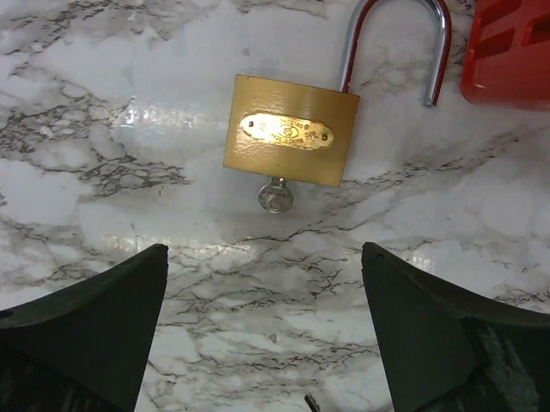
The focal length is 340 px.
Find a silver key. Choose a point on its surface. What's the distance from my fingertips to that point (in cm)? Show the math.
Where the fingertips would meet: at (263, 252), depth ≈ 14.9 cm
Silver key: at (276, 196), depth ≈ 20.4 cm
Ahead = object depth − fingertip depth = 20.4 − 14.9 = 5.5 cm
Right of the fingertips ≈ 0.5 cm
Down from the fingertips ≈ -2.6 cm
Total distance = √(ahead² + right² + down²) = √(5.5² + 0.5² + (-2.6)²) = 6.1 cm
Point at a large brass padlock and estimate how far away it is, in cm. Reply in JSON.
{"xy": [292, 129], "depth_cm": 17.9}
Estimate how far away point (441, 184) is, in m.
0.198
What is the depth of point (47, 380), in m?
0.072
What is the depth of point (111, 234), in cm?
21.7
